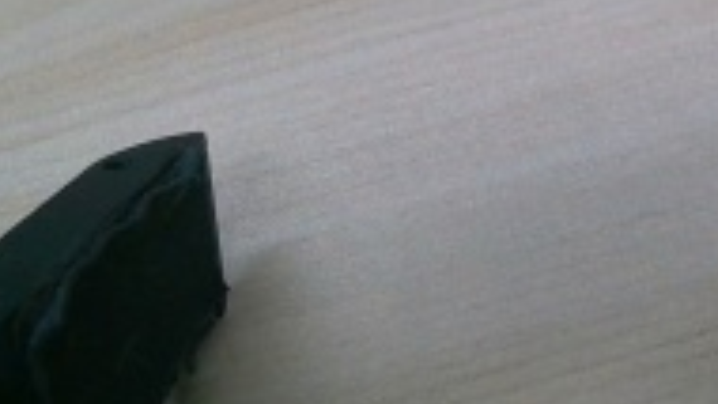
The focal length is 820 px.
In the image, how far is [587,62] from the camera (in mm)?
114

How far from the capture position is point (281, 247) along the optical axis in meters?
0.11

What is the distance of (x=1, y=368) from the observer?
0.07 meters

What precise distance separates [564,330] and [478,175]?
24 millimetres

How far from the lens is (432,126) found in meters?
0.11

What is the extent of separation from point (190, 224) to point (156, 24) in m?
0.05

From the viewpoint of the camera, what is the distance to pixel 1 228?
116mm

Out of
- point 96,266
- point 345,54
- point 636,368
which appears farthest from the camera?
point 345,54

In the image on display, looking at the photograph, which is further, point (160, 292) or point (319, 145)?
point (319, 145)

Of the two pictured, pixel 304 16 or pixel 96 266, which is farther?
pixel 304 16

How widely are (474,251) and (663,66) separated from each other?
39mm

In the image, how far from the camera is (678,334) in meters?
0.10

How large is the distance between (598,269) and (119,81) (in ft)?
0.24

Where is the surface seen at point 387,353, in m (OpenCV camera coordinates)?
(0.004, 0.018, 0.102)

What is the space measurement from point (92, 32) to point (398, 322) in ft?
0.21

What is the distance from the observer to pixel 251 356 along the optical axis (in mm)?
105

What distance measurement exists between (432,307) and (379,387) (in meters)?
0.01

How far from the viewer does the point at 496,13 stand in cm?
11.8

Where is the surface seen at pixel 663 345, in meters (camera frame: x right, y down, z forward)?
(0.037, 0.018, 0.097)

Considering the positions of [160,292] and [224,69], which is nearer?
[160,292]

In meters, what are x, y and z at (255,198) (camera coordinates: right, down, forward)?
(-0.013, -0.001, 0.113)

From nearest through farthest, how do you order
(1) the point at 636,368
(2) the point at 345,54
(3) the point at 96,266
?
(3) the point at 96,266, (1) the point at 636,368, (2) the point at 345,54

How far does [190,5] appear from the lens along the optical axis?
0.13 m
